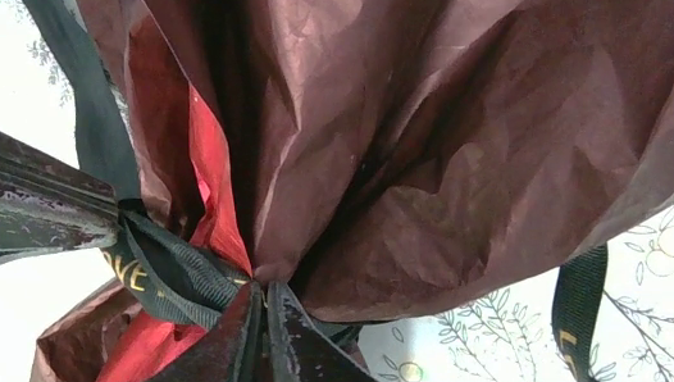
> From the camera, how far is point column 163, row 4?
A: 618mm
B: 1351mm
C: 129mm
D: 283mm
C: 129mm
> From the camera, how far is point column 301, row 208?
A: 137mm
B: 93mm
A: 137mm
> From the camera, how far is point column 156, row 217?
A: 161mm
B: 251mm
A: 161mm
> From the camera, how far is point column 601, row 154?
A: 289mm
B: 135mm
C: 63mm
D: 30mm
B: 135mm
> From the camera, how far is point column 199, row 0?
A: 95mm
B: 141mm
C: 65mm
B: 141mm
> From the camera, how far is point column 643, row 92?
A: 135mm
B: 289mm
A: 135mm
> What's the distance between point column 199, row 0 and point column 643, row 92?
A: 107mm
B: 49mm
C: 23mm
A: 107mm
> How far off is point column 262, row 82 from whoever took this picture?
A: 136mm
B: 556mm
C: 217mm
D: 348mm
A: 136mm
